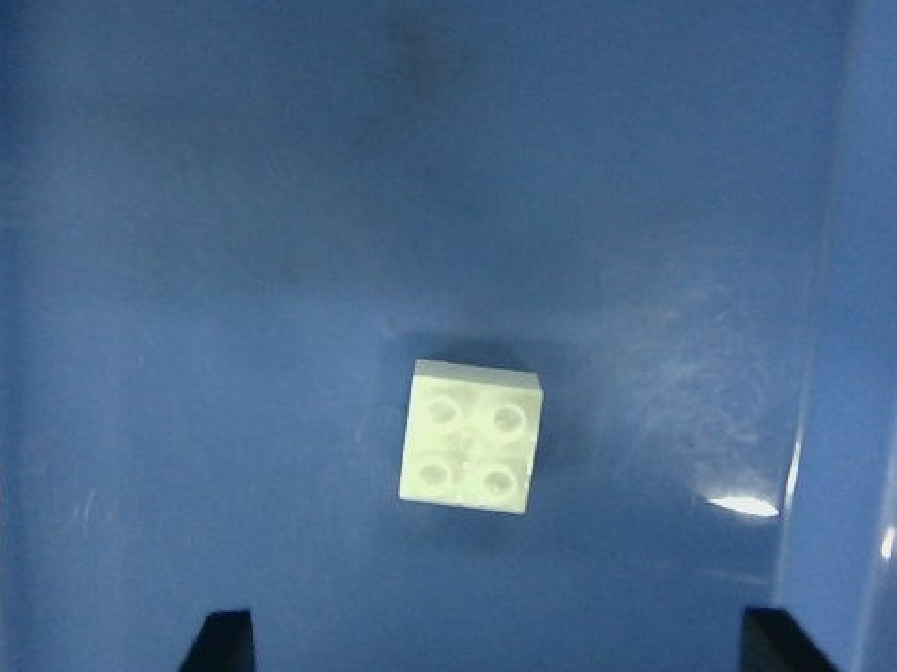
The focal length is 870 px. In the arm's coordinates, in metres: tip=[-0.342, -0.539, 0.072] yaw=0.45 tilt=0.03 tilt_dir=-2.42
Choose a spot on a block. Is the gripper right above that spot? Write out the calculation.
Block: at (473, 415)
Going straight down, the gripper lands at: (493, 516)
Error right in the image ≈ -0.004 m
Error up in the image ≈ 0.026 m
Image right, in the arm's axes = (cos(yaw), sin(yaw)) = (cos(0.45), sin(0.45)) = (0.900, 0.435)
Image up, in the arm's axes = (-sin(yaw), cos(yaw)) = (-0.435, 0.900)
Move = error right × image right + error up × image up = -0.004 × (0.900, 0.435) + 0.026 × (-0.435, 0.900) = (-0.015, 0.022) m
Target = tip + move = (-0.342, -0.539) + (-0.015, 0.022) = (-0.357, -0.517) m
Distance to move = √((-0.015)² + 0.022²) = 0.027 m
Lined up (within 0.02 m)? 0.027 ≥ 0.02, so no
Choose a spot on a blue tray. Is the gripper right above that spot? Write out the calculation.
Blue tray: at (207, 143)
Going straight down, the gripper lands at: (493, 516)
Error right in the image ≈ -0.071 m
Error up in the image ≈ 0.094 m
Image right, in the arm's axes = (cos(yaw), sin(yaw)) = (cos(0.45), sin(0.45)) = (0.900, 0.435)
Image up, in the arm's axes = (-sin(yaw), cos(yaw)) = (-0.435, 0.900)
Move = error right × image right + error up × image up = -0.071 × (0.900, 0.435) + 0.094 × (-0.435, 0.900) = (-0.105, 0.054) m
Target = tip + move = (-0.342, -0.539) + (-0.105, 0.054) = (-0.447, -0.485) m
Distance to move = √((-0.105)² + 0.054²) = 0.118 m
Lined up (within 0.02 m)? 0.118 ≥ 0.02, so no
